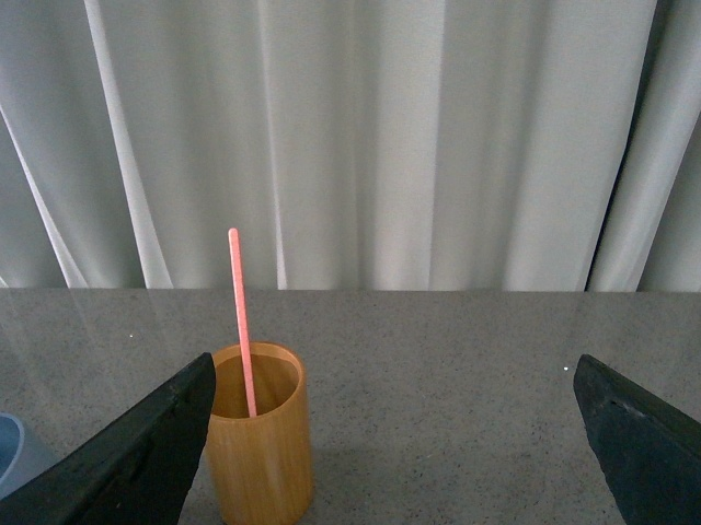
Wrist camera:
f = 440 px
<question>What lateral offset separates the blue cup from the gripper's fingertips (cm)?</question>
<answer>21.7cm left</answer>
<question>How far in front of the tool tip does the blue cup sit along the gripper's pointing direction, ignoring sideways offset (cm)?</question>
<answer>10.3cm</answer>
